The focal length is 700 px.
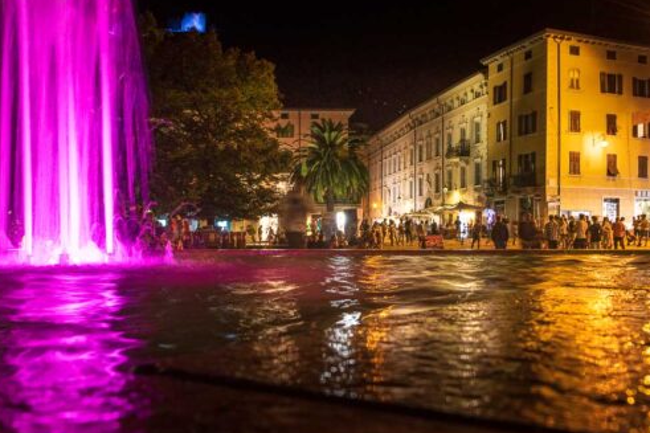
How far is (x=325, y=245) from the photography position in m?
39.5

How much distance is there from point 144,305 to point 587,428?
319 inches

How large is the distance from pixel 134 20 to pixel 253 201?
15185 mm

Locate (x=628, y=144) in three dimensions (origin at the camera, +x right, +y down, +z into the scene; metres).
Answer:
(23.38, -5.51, 53.03)

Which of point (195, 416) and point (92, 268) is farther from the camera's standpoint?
point (92, 268)

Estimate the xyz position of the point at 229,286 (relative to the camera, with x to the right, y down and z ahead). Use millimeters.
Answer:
(-1969, 1453, 14446)

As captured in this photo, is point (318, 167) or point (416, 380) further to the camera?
point (318, 167)

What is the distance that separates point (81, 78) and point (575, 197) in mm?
38775

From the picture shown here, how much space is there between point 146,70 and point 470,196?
121ft

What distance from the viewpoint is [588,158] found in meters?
52.1

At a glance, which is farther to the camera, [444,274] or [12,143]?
[12,143]

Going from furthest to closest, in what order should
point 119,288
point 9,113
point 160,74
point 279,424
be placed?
point 160,74 → point 9,113 → point 119,288 → point 279,424

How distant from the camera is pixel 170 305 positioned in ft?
36.0

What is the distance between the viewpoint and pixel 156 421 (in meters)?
4.40

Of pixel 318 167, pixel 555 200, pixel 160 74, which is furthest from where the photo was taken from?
pixel 318 167

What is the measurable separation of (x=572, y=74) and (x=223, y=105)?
28314mm

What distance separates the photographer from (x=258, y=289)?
13837 mm

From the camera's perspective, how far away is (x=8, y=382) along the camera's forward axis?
558 cm

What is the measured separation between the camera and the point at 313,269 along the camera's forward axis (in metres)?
20.7

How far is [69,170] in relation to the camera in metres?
23.1

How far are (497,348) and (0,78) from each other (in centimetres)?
2375

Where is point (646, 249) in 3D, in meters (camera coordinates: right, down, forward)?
(15.51, 1.60, 33.14)

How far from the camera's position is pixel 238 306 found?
10.8 m
